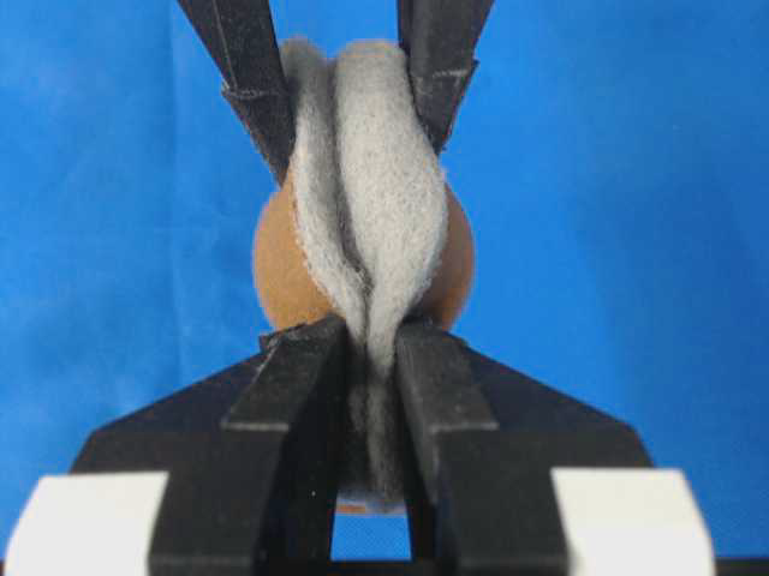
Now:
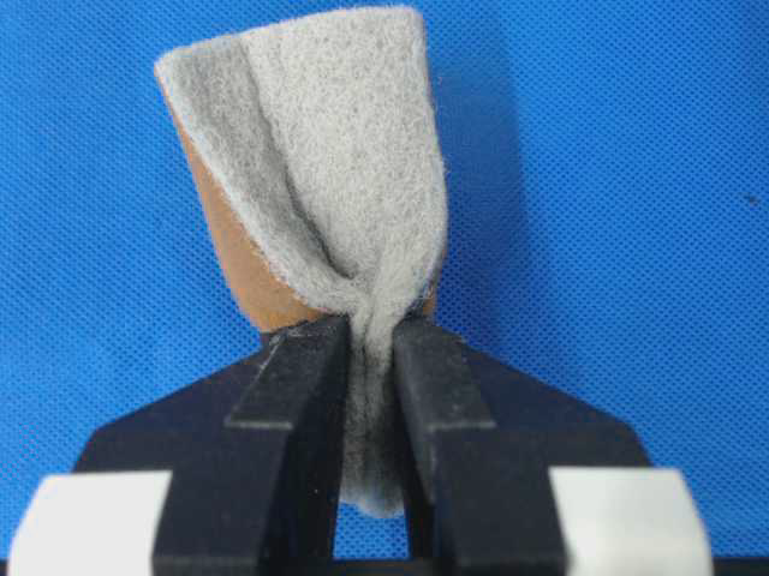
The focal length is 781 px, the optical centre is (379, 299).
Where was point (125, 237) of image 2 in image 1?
hidden
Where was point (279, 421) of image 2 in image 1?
on the gripper
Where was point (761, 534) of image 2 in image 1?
out of view
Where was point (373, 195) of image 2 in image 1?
moved
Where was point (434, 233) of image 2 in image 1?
moved
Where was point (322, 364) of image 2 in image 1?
on the gripper
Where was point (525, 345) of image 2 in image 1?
hidden
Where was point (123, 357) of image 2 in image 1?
hidden
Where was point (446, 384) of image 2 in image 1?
on the gripper
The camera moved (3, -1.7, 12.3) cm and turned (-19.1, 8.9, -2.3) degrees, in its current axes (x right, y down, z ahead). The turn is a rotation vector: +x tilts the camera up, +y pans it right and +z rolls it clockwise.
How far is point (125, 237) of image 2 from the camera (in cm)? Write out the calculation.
Match in image 1: hidden, so can't triangulate
Depth ≈ 17.6 cm
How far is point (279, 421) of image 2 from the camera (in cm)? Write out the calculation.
Match in image 1: it moves with the camera, so can't triangulate
Depth ≈ 8.3 cm
